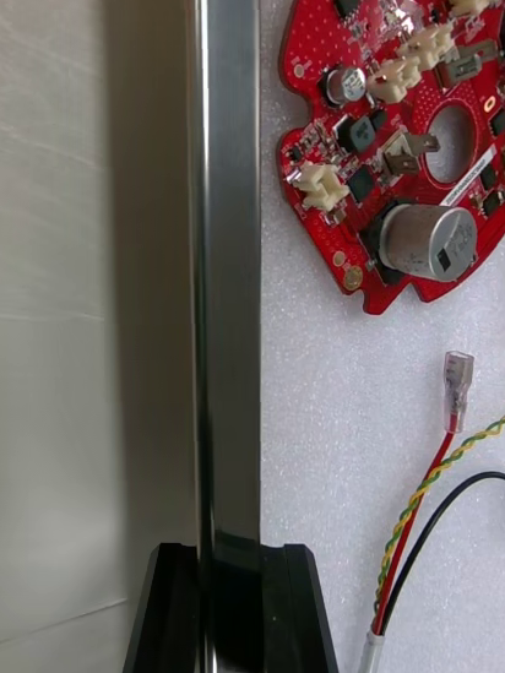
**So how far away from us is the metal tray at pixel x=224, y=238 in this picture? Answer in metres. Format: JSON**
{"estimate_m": 0.083}

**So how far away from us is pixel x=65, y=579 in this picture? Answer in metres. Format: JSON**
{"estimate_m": 0.129}

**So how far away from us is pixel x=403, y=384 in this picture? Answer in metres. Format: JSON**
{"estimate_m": 0.179}

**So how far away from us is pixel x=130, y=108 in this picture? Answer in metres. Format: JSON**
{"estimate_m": 0.112}

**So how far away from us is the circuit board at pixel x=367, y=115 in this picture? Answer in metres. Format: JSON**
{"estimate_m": 0.139}

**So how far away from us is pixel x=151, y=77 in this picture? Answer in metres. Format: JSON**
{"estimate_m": 0.112}

